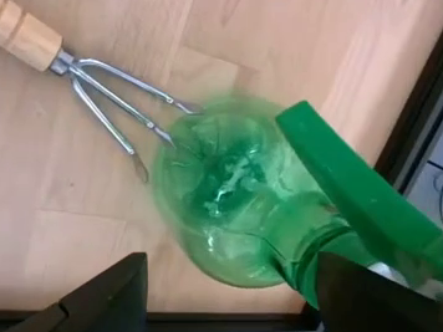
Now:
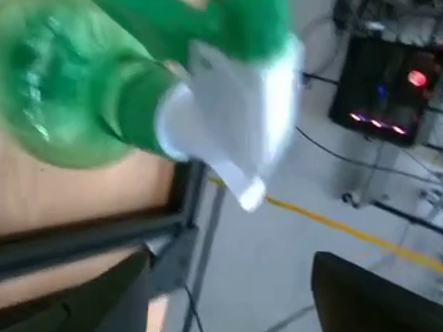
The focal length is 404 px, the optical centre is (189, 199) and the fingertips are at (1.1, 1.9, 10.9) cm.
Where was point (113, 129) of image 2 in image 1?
[283, 269]
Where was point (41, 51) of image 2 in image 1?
[233, 174]
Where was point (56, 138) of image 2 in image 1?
[219, 250]
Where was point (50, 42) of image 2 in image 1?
[243, 167]
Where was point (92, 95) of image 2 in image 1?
[270, 229]
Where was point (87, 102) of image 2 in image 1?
[267, 235]
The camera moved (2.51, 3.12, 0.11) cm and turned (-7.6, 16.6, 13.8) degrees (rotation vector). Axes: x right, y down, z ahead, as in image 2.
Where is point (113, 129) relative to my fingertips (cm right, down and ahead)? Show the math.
Same point in image 1: (283, 269)
Lens distortion: small
Without the rotation = (283, 269) rotated by (7.6, -16.6, -13.8) degrees = (172, 204)
Shift in y = 204 - 129 = 75 px
Pixels from centre = 204 - 199 = 5 px
Depth = (focal length * move down - pixels from centre * move ahead) / shift = (404 * 3.12 - 5 * 0.11) / 75 = (1260.48 - 0.55) / 75 = 1259.93 / 75 = 16.8 cm
Right of the camera = (x - centre x) * depth / focal length = (113 - 189) * 16.8 / 404 = -3.2 cm
Down from the camera = (y - centre y) * depth / focal length = (129 - 199) * 16.8 / 404 = -2.9 cm
Offset = (right, down, depth) - fingertips = (-3.2, -2.9, 16.8) - (1.1, 1.9, 10.9) = (-4.3, -4.8, 5.9) cm
Would the fingertips close on that exact spot? no
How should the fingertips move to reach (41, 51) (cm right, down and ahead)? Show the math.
Same point in image 1: (233, 174)
Lens distortion: small
Without the rotation = (233, 174) rotated by (7.6, -16.6, -13.8) degrees = (101, 123)
Shift in y = 123 - 51 = 72 px
Pixels from centre = 123 - 199 = -76 px
Depth = (focal length * move down - pixels from centre * move ahead) / shift = (404 * 3.12 - (-76) * 0.11) / 72 = (1260.48 - (-8.36)) / 72 = 1268.84 / 72 = 17.6 cm
Right of the camera = (x - centre x) * depth / focal length = (41 - 189) * 17.6 / 404 = -6.4 cm
Down from the camera = (y - centre y) * depth / focal length = (51 - 199) * 17.6 / 404 = -6.4 cm
Offset = (right, down, depth) - fingertips = (-6.4, -6.4, 17.6) - (1.1, 1.9, 10.9) = (-7.5, -8.3, 6.7) cm
Would the fingertips close on that exact spot? no
